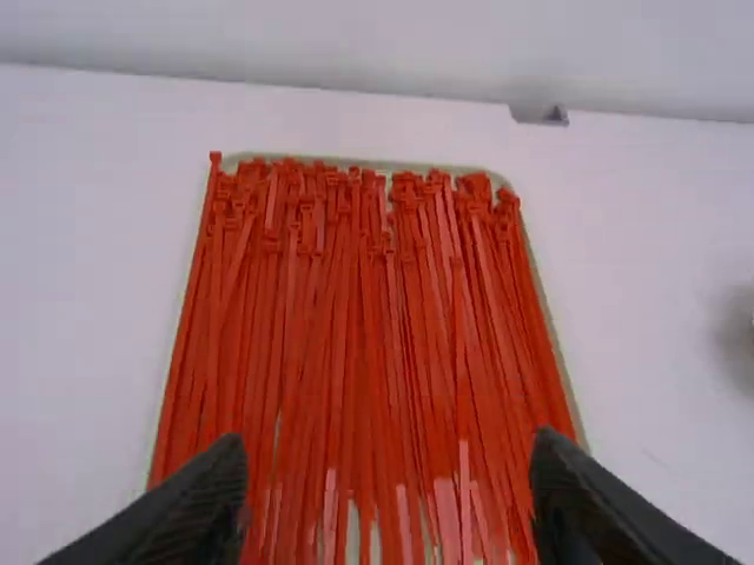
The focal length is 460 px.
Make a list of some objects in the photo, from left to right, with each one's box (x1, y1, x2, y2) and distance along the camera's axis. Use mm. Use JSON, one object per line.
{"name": "red cable tie", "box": [165, 254, 210, 476], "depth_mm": 259}
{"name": "red cable tie", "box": [199, 200, 227, 451], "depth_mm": 263}
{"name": "red cable tie", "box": [218, 206, 249, 434], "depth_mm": 304}
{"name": "red cable tie", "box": [220, 208, 257, 320], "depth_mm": 334}
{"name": "red cable tie", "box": [244, 164, 296, 532], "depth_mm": 278}
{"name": "red cable tie", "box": [276, 220, 345, 553], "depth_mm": 251}
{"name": "red cable tie", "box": [323, 232, 353, 563], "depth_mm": 258}
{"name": "red cable tie", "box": [376, 175, 388, 233], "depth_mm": 400}
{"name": "red cable tie", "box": [386, 248, 424, 564], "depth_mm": 265}
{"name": "red cable tie", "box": [397, 200, 452, 559], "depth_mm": 281}
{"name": "red cable tie", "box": [444, 179, 510, 511], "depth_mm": 314}
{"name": "red cable tie", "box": [467, 206, 531, 512], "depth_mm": 277}
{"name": "red cable tie", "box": [512, 207, 576, 439], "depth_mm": 330}

